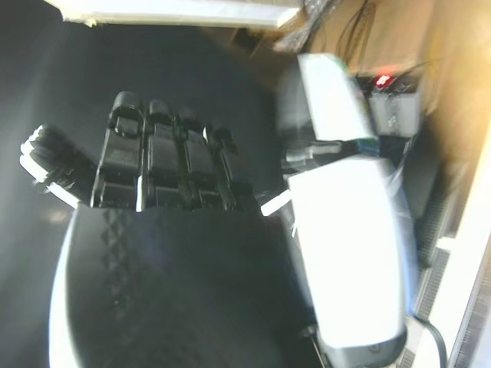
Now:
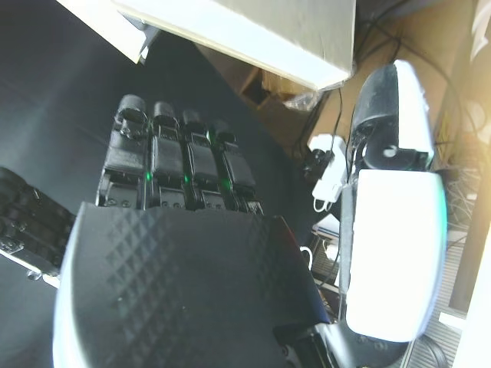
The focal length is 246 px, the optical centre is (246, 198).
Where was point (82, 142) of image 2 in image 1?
[80, 111]
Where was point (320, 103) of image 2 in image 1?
[310, 38]
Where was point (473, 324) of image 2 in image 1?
[468, 240]
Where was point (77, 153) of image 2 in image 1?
[77, 122]
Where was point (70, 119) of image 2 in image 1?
[65, 90]
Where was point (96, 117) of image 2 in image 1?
[87, 85]
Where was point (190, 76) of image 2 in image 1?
[170, 29]
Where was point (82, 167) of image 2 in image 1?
[85, 134]
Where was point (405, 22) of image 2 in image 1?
out of view
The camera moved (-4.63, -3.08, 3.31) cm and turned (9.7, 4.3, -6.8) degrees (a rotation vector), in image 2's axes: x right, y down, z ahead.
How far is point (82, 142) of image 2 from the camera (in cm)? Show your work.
In image 1: (80, 111)
Lens distortion: too large to triangulate
Depth ≈ 43.3 cm
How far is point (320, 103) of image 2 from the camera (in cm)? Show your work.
In image 1: (310, 38)
Lens distortion: too large to triangulate
Depth ≈ 73.3 cm
